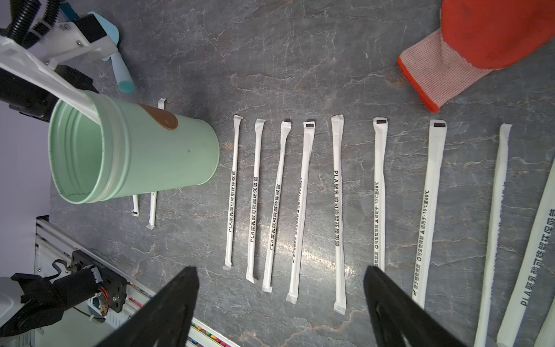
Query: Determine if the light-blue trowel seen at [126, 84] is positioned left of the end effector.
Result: Yes
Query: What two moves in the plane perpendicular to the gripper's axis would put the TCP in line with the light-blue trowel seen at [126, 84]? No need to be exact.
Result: It's 28 centimetres to the left and 6 centimetres up in the gripper's frame.
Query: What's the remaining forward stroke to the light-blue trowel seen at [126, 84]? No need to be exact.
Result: It's 32 centimetres.
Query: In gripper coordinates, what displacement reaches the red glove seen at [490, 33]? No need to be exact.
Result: The TCP reaches the red glove seen at [490, 33] after a tool-frame translation of 20 centimetres to the right, 11 centimetres up and 15 centimetres forward.
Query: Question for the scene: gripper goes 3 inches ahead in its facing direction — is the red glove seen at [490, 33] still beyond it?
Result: Yes
